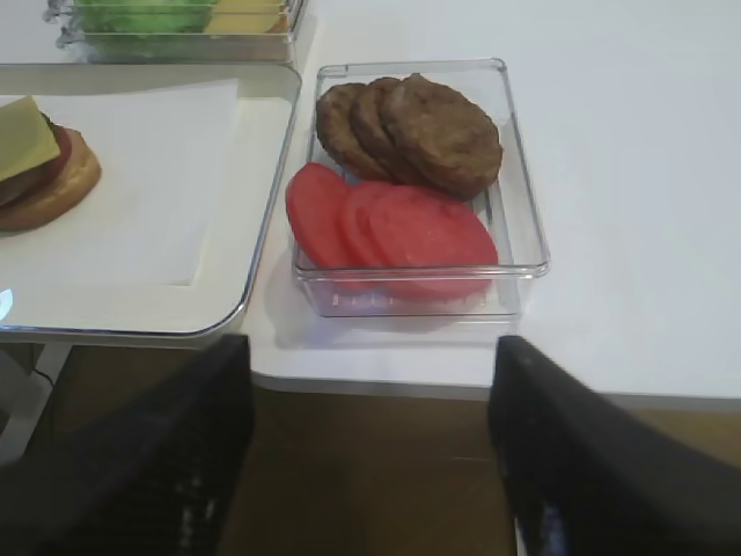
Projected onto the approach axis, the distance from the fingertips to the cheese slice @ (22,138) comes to 278 mm.
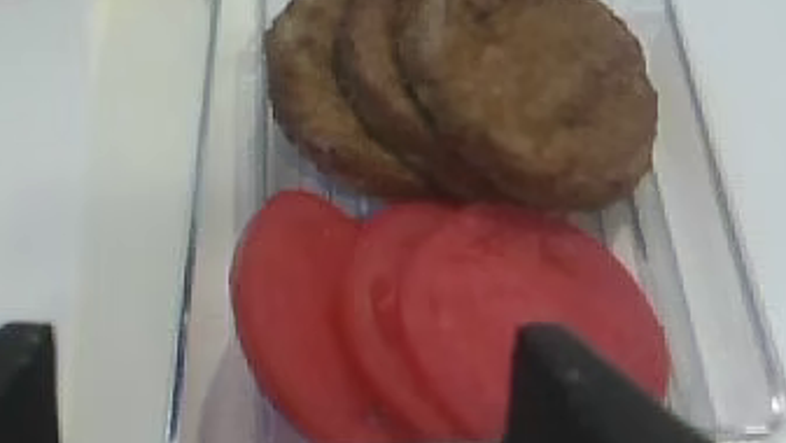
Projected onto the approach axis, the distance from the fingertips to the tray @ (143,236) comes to 253 mm.
